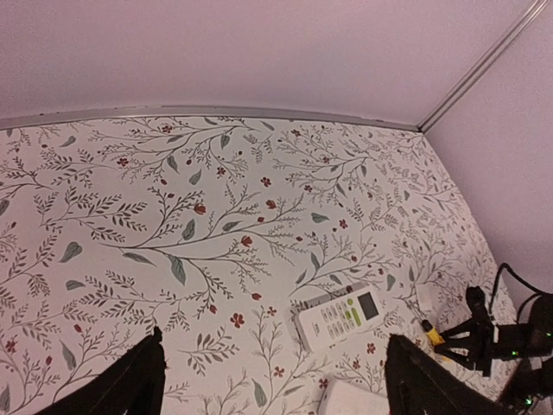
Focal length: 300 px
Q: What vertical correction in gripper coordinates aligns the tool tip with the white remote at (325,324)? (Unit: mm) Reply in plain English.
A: For the arm to point straight at the white remote at (325,324), its up/down shift in the gripper's frame is 198 millimeters down.
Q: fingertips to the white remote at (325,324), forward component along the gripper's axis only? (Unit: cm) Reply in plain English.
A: The along-axis distance from the fingertips to the white remote at (325,324) works out to 18.5 centimeters.
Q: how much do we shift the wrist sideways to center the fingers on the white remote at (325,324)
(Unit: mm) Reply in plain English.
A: The TCP must translate sideways to align with the white remote at (325,324), by 63 millimeters to the right.
